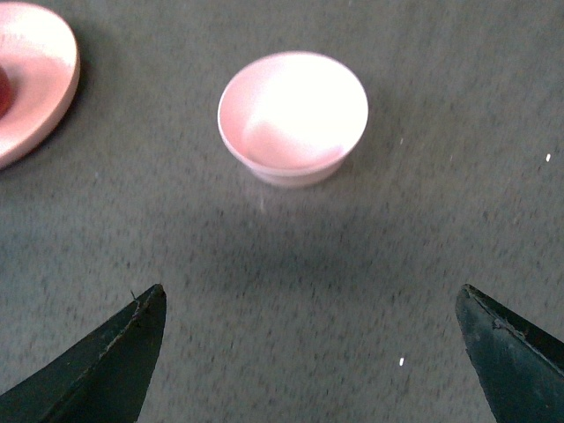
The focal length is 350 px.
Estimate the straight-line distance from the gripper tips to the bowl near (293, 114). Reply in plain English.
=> Measured at the fingertips, my distance to the bowl near (293, 114) is 10 in.
